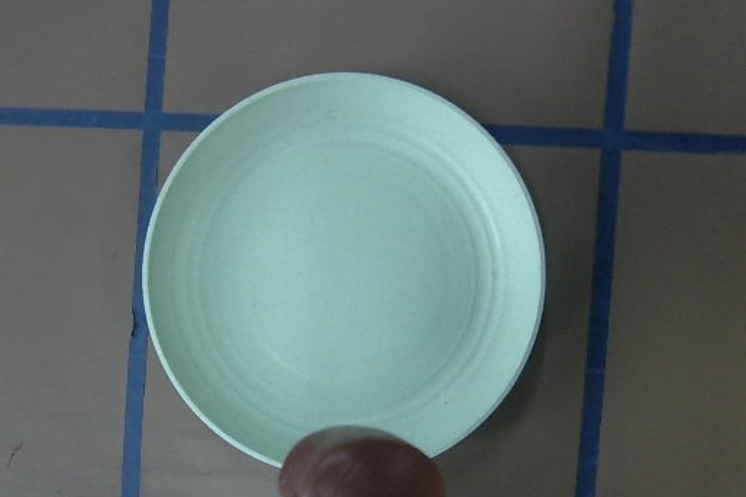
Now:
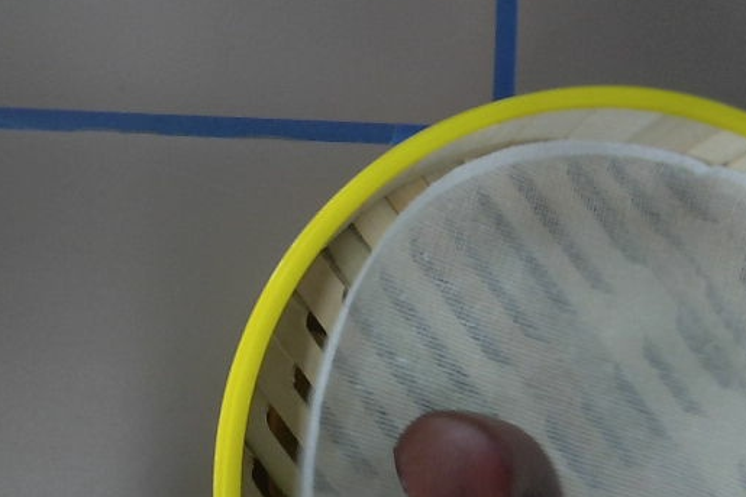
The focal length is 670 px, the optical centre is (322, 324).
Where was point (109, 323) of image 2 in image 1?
[740, 332]
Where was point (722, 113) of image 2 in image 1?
out of view
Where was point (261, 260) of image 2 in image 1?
out of view
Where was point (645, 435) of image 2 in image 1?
out of view
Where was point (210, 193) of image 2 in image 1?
out of view
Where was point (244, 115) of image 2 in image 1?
out of view
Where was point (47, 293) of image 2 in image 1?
[684, 303]
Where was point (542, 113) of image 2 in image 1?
out of view
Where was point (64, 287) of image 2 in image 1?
[700, 298]
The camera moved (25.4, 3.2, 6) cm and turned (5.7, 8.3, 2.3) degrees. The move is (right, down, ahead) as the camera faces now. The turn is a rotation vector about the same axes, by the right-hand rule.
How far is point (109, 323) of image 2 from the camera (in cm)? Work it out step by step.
Same point in image 1: (740, 332)
Lens distortion: small
With the camera's turn undone = (740, 332) rotated by (-5.7, -8.3, -2.3) degrees = (618, 382)
Parallax in x = 618 - 109 = 509 px
Pixels from centre = 618 - 322 = 296 px
Depth = (focal length * move right - pixels from centre * move ahead) / parallax = (670 * 25.4 - 296 * 6) / 509 = (17018 - 1776) / 509 = 15242 / 509 = 29.9 cm
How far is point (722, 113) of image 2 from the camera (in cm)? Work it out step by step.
Same point in image 1: out of view, so can't triangulate
Estimated depth ~ 18.7 cm
